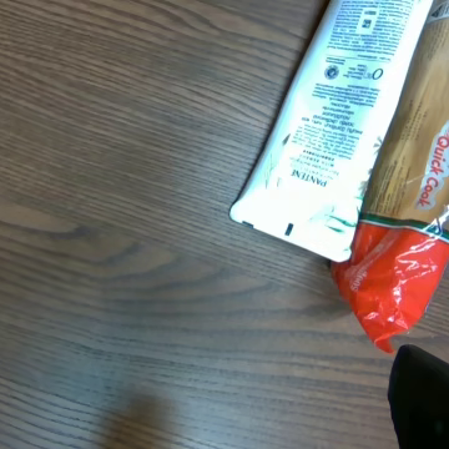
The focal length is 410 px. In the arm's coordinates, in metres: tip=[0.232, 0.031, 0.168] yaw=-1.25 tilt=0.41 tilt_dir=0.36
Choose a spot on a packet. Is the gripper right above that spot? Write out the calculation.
Packet: pixel (445, 139)
Where the gripper would land: (174, 263)
Error right in the picture ≈ 0.142 m
Error up in the picture ≈ 0.074 m
Picture right, in the arm's axes = (cos(yaw), sin(yaw)) = (cos(-1.25), sin(-1.25)) = (0.315, -0.949)
Picture up, in the arm's axes = (-sin(yaw), cos(yaw)) = (0.949, 0.315)
Move = error right · picture right + error up · picture up = 0.142 · (0.315, -0.949) + 0.074 · (0.949, 0.315) = (0.115, -0.111) m
New position = tip + move = (0.232, 0.031) + (0.115, -0.111) = (0.347, -0.080) m
Length of the move = √(0.115² + (-0.111)²) = 0.160 m
Lined up (within 0.02 m)? 0.160 ≥ 0.02, so no
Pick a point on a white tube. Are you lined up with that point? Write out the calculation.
White tube: pixel (301, 200)
Where the gripper would land: (174, 263)
Error right in the picture ≈ 0.076 m
Error up in the picture ≈ 0.043 m
Picture right, in the arm's axes = (cos(yaw), sin(yaw)) = (cos(-1.25), sin(-1.25)) = (0.315, -0.949)
Picture up, in the arm's axes = (-sin(yaw), cos(yaw)) = (0.949, 0.315)
Move = error right · picture right + error up · picture up = 0.076 · (0.315, -0.949) + 0.043 · (0.949, 0.315) = (0.065, -0.059) m
New position = tip + move = (0.232, 0.031) + (0.065, -0.059) = (0.297, -0.028) m
Length of the move = √(0.065² + (-0.059)²) = 0.088 m
Lined up (within 0.02 m)? 0.088 ≥ 0.02, so no
